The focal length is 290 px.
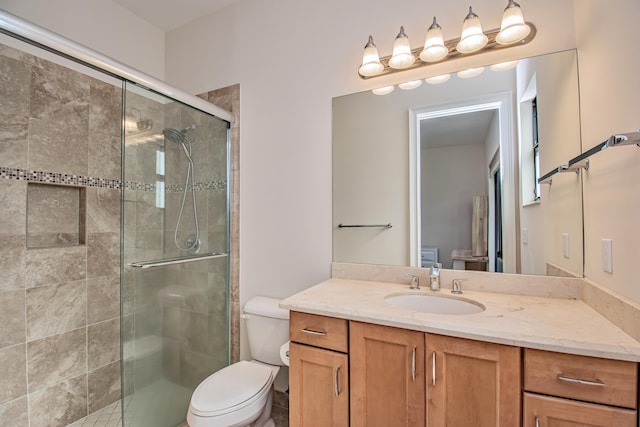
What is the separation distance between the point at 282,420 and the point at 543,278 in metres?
1.66

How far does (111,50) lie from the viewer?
2.18 m

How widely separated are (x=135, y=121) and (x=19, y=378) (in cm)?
157

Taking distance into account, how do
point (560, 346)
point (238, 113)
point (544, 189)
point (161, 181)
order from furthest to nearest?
point (238, 113) → point (161, 181) → point (544, 189) → point (560, 346)

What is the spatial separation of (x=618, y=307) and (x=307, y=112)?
1725mm

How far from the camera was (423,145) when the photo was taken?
5.37 feet

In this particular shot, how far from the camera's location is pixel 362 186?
178cm

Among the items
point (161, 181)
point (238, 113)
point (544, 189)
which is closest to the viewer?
point (544, 189)

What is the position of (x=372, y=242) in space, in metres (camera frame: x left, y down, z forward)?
(-0.31, 0.17, 1.74)

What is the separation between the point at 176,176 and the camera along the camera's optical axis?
191 cm

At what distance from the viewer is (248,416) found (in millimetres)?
1397

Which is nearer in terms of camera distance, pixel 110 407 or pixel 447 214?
pixel 447 214

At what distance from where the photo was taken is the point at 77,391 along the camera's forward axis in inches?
73.7

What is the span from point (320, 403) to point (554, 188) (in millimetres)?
1423

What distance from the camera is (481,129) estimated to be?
151cm

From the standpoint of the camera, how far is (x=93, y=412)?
1944 millimetres

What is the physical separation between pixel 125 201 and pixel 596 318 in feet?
7.19

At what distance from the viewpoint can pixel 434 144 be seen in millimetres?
1607

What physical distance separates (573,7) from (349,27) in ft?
3.57

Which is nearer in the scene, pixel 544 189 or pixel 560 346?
pixel 560 346

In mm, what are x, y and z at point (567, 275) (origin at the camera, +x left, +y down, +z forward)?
(-1101, 276, 1310)

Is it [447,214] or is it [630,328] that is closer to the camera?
[630,328]

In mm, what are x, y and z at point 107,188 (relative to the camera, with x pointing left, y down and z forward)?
(1497, -176, 2074)
